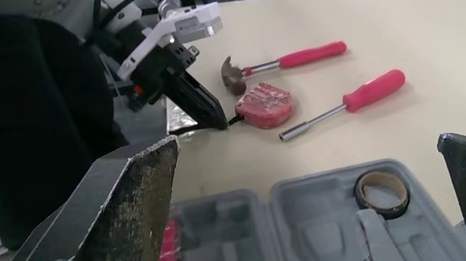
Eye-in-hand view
* **true distance the thin screwdriver @ column 383, row 85 to the tape roll @ column 390, row 181:** 15 cm
* **the tape roll @ column 390, row 181 measured width:** 4 cm
* **the thin screwdriver @ column 383, row 85 observed depth:** 42 cm
